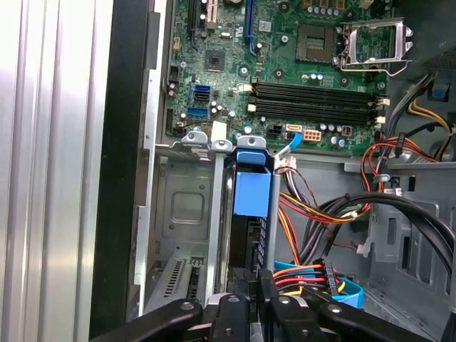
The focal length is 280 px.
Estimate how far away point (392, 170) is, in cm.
30.2
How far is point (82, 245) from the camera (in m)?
0.329
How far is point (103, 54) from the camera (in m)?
0.326
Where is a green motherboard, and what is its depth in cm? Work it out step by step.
Position in the image: (239, 45)
Edges: (171, 62), (386, 79)
Size in pixels = √((386 - 171)² + (79 - 62)²) = 216 px
Physical size ≈ 24.9 cm
Depth = focal length · physical size / size in pixels = 280 · 24.9 / 216 = 32.3 cm
